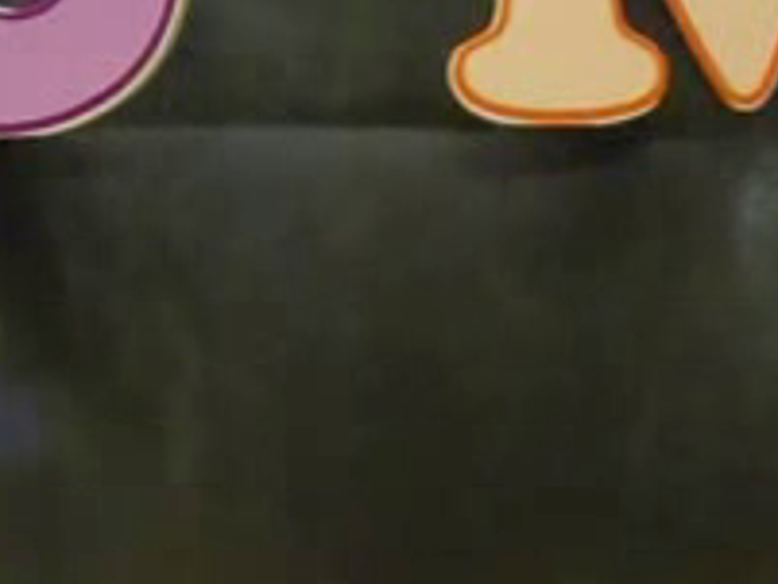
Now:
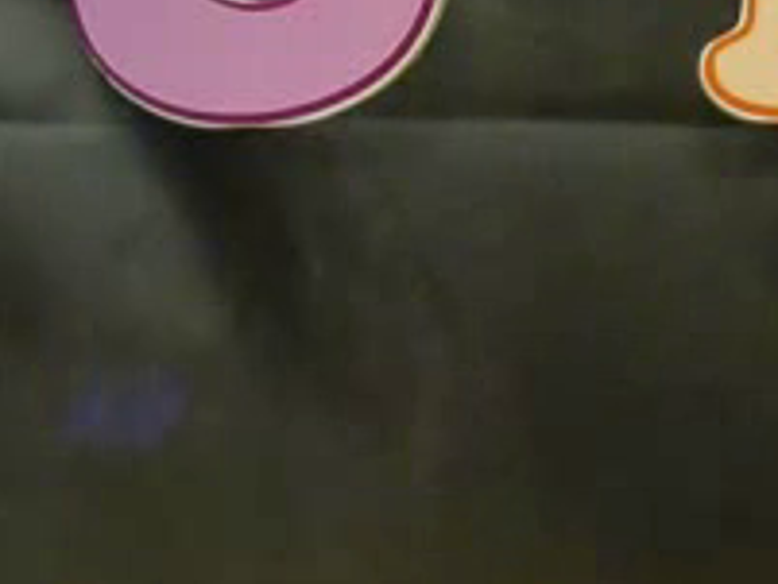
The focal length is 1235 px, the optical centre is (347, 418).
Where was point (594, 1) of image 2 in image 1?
[351, 5]
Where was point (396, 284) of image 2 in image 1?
[149, 292]
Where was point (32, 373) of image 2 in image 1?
out of view
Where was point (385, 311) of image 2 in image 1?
[138, 319]
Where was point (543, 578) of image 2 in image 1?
out of view
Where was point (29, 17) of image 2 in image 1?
out of view
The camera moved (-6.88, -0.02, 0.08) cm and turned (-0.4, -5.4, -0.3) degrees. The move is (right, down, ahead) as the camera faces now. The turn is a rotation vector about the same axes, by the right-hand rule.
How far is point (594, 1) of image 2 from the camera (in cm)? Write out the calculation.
Same point in image 1: (351, 5)
Lens distortion: too large to triangulate
Depth ≈ 60.2 cm
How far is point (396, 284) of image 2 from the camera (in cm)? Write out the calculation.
Same point in image 1: (149, 292)
Lens distortion: too large to triangulate
Depth ≈ 64.5 cm
